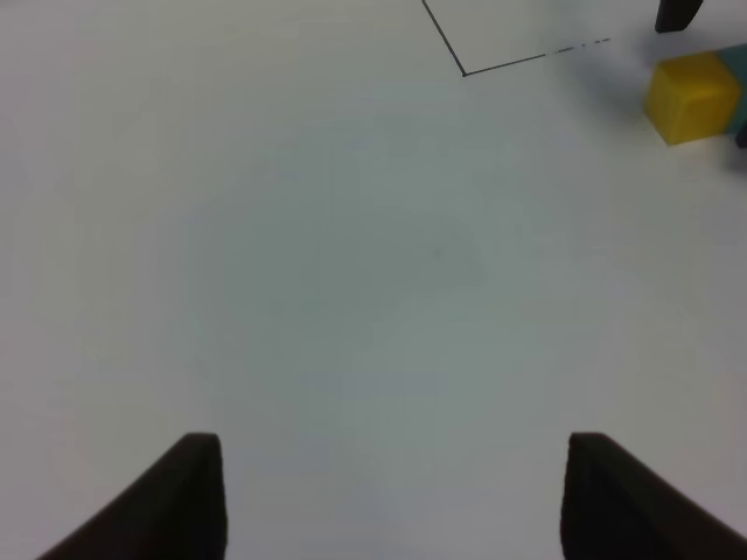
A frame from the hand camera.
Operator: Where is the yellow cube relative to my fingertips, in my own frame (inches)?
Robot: 7.8 in to the right, 0.4 in up, 14.4 in forward.
